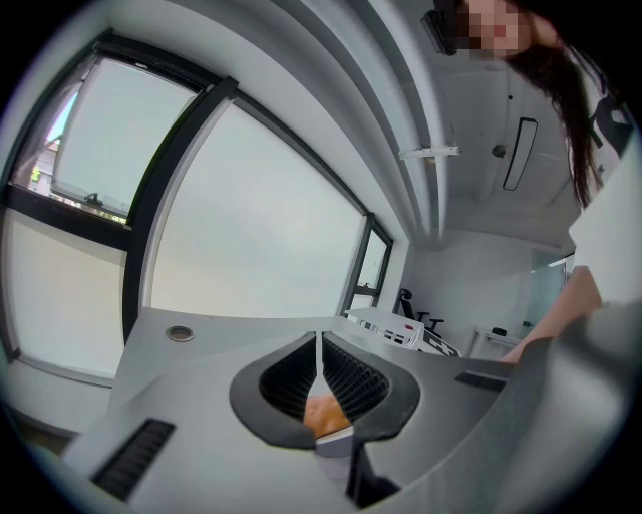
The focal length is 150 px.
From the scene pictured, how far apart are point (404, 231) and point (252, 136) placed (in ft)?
6.334

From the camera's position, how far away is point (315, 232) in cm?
116.2

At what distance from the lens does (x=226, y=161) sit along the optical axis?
620 mm

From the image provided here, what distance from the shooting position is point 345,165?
3.237 ft

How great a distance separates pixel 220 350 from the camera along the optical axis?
26.8 centimetres

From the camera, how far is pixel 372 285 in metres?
2.123

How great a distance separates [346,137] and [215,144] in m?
0.704

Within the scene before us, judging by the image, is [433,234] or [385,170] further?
[433,234]

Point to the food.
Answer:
(324, 412)

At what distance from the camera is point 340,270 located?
149.5cm

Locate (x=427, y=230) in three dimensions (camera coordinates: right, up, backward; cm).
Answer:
(158.1, 39.6, -194.4)

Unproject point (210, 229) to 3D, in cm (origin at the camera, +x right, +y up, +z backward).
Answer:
(-53.8, 13.6, -64.0)

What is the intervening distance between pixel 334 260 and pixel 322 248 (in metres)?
0.214

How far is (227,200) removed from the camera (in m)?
0.674

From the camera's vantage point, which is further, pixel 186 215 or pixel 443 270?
pixel 443 270

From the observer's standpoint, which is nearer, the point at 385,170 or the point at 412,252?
the point at 385,170

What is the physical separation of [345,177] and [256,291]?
107.9 centimetres

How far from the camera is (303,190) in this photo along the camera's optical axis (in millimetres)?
1008
